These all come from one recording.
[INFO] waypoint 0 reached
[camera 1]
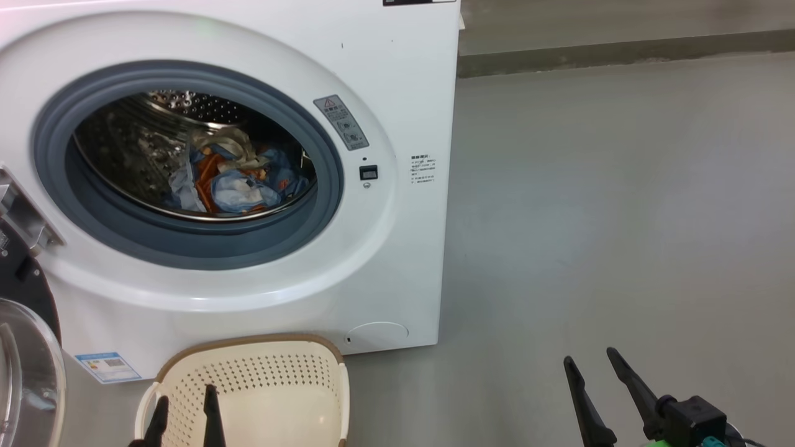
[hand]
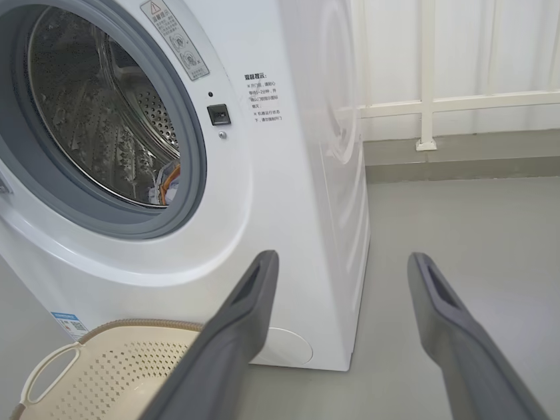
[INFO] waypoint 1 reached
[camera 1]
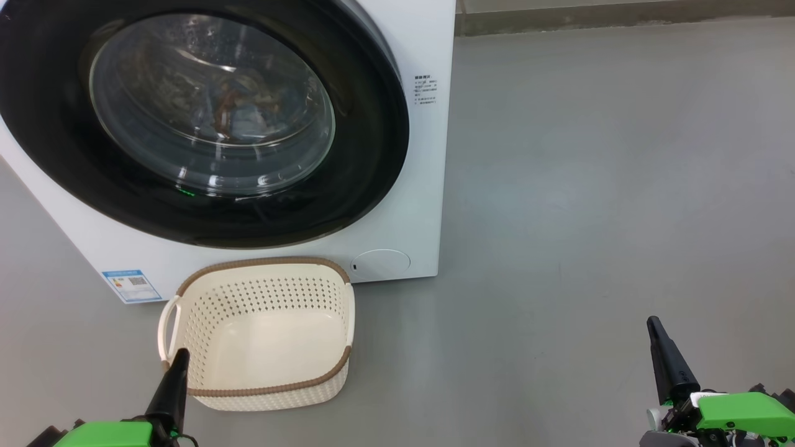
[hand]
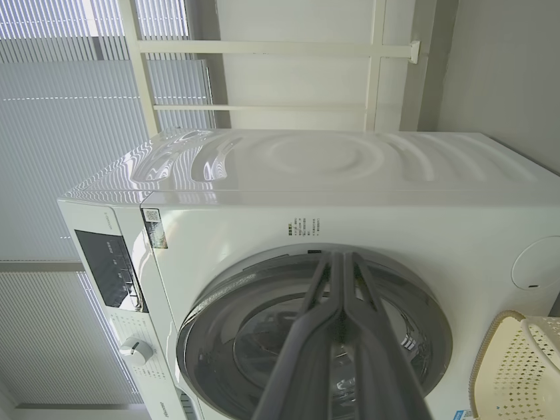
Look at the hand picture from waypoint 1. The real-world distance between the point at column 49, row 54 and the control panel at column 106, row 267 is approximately 39.3in.
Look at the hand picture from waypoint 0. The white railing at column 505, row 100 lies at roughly 35.8in from the camera.
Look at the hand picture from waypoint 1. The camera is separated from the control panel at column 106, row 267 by 20.9in.
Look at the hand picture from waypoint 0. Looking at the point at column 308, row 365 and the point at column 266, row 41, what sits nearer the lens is the point at column 266, row 41.
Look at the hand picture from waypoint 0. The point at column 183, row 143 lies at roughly 15.3in from the camera.
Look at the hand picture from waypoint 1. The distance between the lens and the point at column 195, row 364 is 22.0in.
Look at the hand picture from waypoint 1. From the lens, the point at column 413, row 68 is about 41.8in away.
